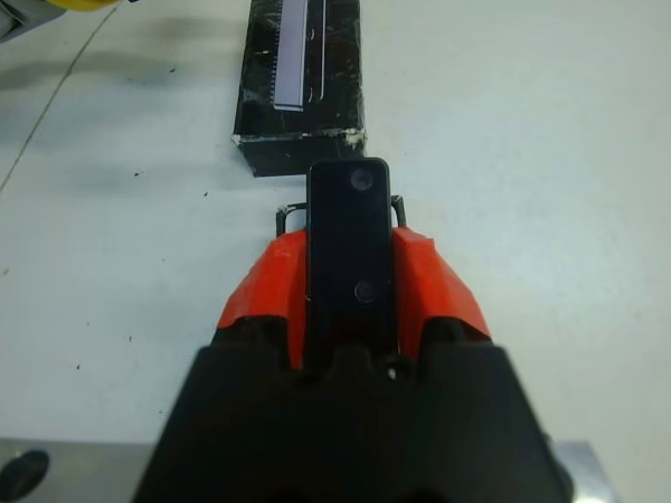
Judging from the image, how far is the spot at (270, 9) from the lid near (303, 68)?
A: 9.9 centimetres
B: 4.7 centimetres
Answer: B
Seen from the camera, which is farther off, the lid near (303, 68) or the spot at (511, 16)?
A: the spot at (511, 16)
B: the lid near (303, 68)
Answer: A
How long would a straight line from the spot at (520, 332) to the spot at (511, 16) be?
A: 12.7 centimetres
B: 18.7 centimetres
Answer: B
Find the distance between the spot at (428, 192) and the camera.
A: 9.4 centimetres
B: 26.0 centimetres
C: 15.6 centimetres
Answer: C
